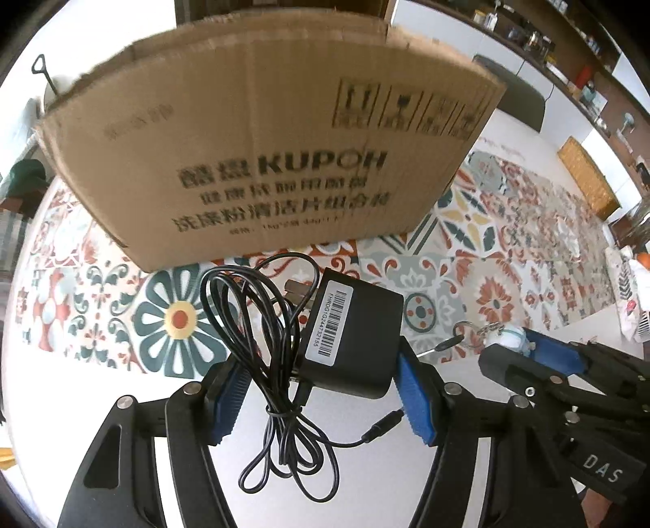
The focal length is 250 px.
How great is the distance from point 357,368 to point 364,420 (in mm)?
77

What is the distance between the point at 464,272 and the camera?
20.6 centimetres

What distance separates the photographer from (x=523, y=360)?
0.297 ft

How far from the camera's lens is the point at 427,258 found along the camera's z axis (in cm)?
20.7

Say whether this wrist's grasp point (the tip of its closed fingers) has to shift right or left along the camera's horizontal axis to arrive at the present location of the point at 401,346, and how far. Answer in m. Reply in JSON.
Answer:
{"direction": "right", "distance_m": 0.037}

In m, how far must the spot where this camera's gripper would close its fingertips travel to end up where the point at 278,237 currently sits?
0.081

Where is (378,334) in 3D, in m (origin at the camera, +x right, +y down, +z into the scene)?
(0.025, 0.026, 0.109)

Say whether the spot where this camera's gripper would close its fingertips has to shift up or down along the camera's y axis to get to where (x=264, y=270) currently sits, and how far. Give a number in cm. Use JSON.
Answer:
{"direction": "up", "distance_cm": 3.9}

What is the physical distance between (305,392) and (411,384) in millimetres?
46

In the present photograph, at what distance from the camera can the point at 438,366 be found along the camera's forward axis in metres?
0.169

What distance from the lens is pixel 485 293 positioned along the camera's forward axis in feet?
0.658

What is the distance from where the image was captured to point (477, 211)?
24.3 centimetres

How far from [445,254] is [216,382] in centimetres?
20.9

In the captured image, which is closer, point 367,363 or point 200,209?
point 367,363

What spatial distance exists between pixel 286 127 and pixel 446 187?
4.70 inches

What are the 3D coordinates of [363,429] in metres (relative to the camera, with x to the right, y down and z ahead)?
(0.028, 0.104, 0.145)

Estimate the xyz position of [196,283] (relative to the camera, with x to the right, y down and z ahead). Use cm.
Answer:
(-9.6, 0.5, 17.3)

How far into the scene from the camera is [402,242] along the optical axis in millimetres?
209

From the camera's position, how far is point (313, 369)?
9.7 centimetres

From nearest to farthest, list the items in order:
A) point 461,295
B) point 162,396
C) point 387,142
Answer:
point 387,142
point 162,396
point 461,295

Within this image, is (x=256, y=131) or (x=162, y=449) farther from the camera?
(x=162, y=449)

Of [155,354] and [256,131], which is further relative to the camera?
[155,354]

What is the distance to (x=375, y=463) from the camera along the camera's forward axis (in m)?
0.136

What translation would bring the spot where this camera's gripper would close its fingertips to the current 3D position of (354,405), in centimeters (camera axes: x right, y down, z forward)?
(2.2, 5.2, 2.1)

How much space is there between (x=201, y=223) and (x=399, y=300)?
120mm

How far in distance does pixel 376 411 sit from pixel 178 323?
0.154m

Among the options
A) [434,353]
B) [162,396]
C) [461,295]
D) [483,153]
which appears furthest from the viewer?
[483,153]
